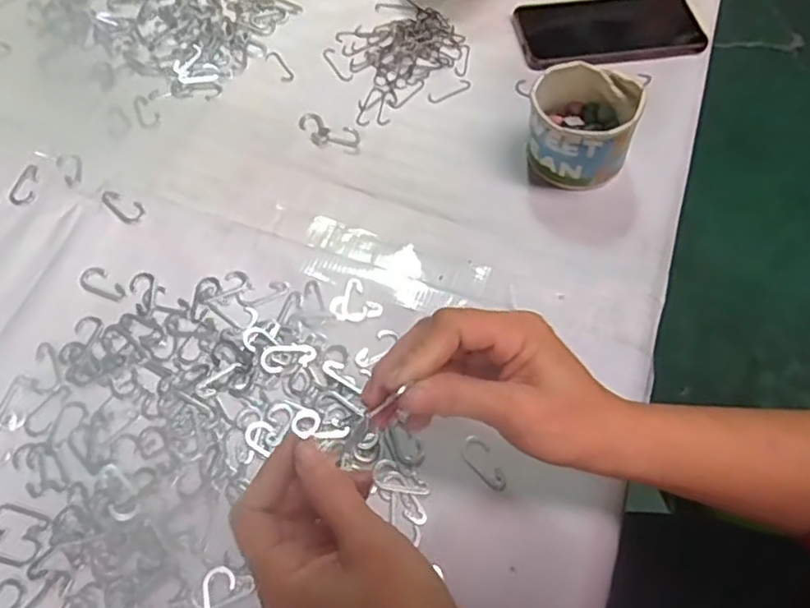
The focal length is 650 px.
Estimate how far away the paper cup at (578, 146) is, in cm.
50.3
